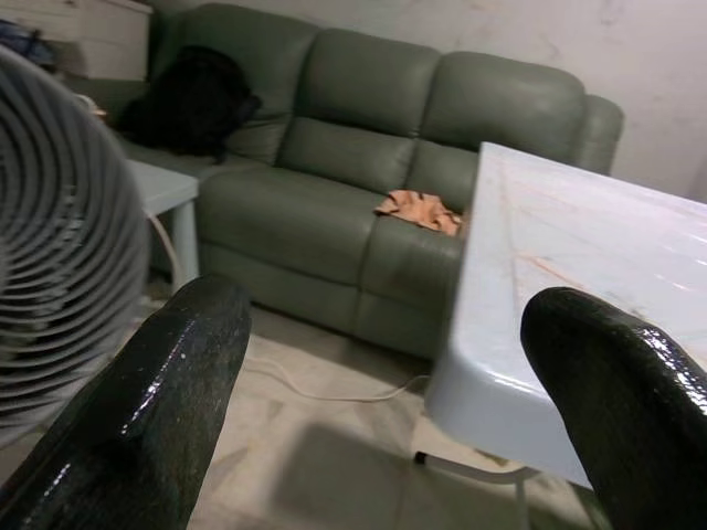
Prompt: Point (29, 247) and point (539, 362): which is further from the camera? Answer in JSON.
Response: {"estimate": "point (29, 247)"}

Prompt: How far is point (38, 396) from where the picture was taken, in cm? Answer in JSON.
Response: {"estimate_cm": 34.0}

Prompt: How far does the camera sit from point (177, 387), in cm? Answer in JSON.
Response: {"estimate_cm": 6.4}

Prompt: I need to know which of point (112, 224) and point (316, 402) is farther from the camera. Answer in JSON.
Response: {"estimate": "point (316, 402)"}

Prompt: How far is point (35, 203) from me, looking through this camera, in cm? Answer in JSON.
Response: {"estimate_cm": 31.3}

